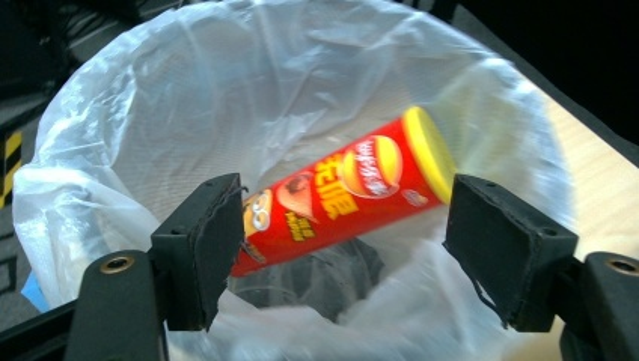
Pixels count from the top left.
Question: How much distance separates the camera from the point at column 478, row 196, in millimetres? Leave out the unit.
Answer: 88

Question: How much distance separates the camera from the point at column 514, row 208, in millimetres? Leave out the unit.
Answer: 80

Question: How much distance separates the camera from the point at column 541, row 118, in millimetres? Leave out the unit.
Answer: 166

Question: How much distance separates the camera from the point at column 385, row 15, in millimetres? Leave out the unit.
Answer: 216

Question: How much distance separates the camera from the point at column 476, row 97, in millimetres? Leave out the unit.
Answer: 203

Question: How much distance separates the camera from the point at column 507, row 233, in millimetres? Leave out the unit.
Answer: 77

